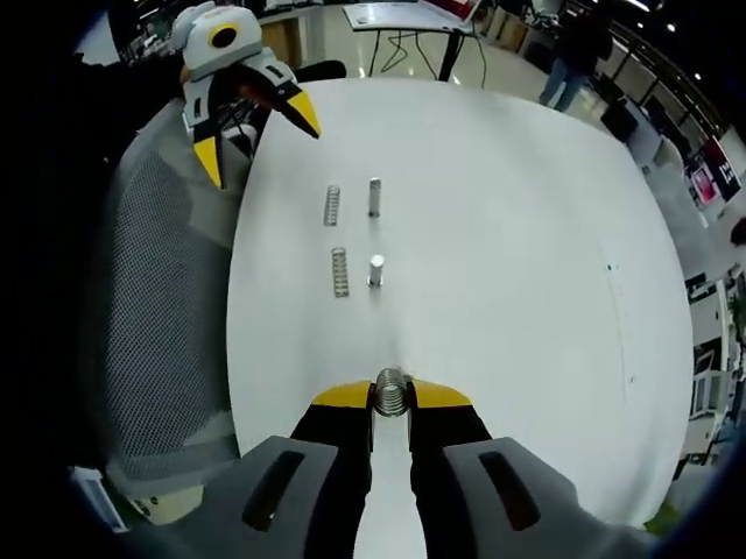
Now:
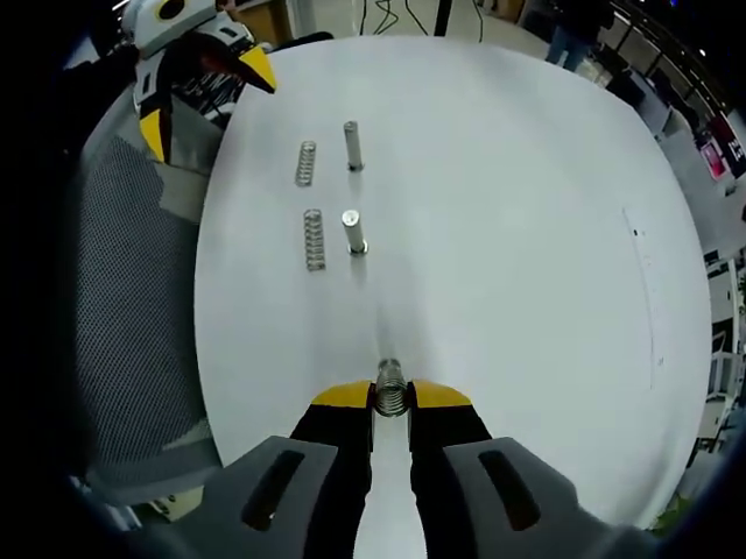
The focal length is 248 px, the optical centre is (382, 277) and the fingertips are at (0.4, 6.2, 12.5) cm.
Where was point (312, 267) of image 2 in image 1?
[339, 295]
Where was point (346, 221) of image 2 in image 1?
[374, 263]
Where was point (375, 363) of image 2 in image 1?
[386, 370]
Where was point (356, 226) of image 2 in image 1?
[380, 267]
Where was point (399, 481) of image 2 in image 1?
[399, 481]
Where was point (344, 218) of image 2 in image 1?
[372, 260]
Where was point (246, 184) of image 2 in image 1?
[277, 217]
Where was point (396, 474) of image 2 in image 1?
[396, 474]
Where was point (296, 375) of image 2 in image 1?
[320, 379]
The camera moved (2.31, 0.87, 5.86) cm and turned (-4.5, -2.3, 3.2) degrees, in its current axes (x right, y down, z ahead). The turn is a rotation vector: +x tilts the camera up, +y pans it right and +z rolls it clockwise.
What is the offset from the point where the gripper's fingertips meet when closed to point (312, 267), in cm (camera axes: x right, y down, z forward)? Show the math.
Same point in image 1: (339, 295)
Lens distortion: small
With the camera's turn undone = (339, 295) rotated by (4.5, 2.3, -3.2) degrees = (350, 278)
Disparity in x = 350 - 312 = 38 px
Pixels from centre = 350 - 382 = -32 px
Depth = (focal length * move right - pixels from centre * move ahead) / disparity = (248 * 2.31 - (-32) * 5.86) / 38 = (572.88 - (-187.52)) / 38 = 760.4 / 38 = 20.0 cm
Right of the camera ~ -5.8 cm
Down from the camera ~ -0.8 cm
From the fingertips = (right, down, depth) - fingertips = (-5.8, -0.8, 20.0) - (0.4, 6.2, 12.5) = (-6.2, -7.0, 7.5) cm
Between the fingers? no
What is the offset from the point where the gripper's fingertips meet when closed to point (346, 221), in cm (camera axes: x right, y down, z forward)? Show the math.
Same point in image 1: (374, 263)
Lens distortion: small
With the camera's turn undone = (374, 263) rotated by (4.5, 2.3, -3.2) degrees = (383, 244)
Disparity in x = 383 - 346 = 37 px
Pixels from centre = 383 - 382 = 1 px
Depth = (focal length * move right - pixels from centre * move ahead) / disparity = (248 * 2.31 - 1 * 5.86) / 37 = (572.88 - 5.86) / 37 = 567.02 / 37 = 15.3 cm
Right of the camera = (x - centre x) * depth / focal length = (346 - 382) * 15.3 / 248 = -2.2 cm
Down from the camera = (y - centre y) * depth / focal length = (221 - 277) * 15.3 / 248 = -3.5 cm
From the fingertips = (right, down, depth) - fingertips = (-2.2, -3.5, 15.3) - (0.4, 6.2, 12.5) = (-2.6, -9.7, 2.8) cm
Between the fingers? no
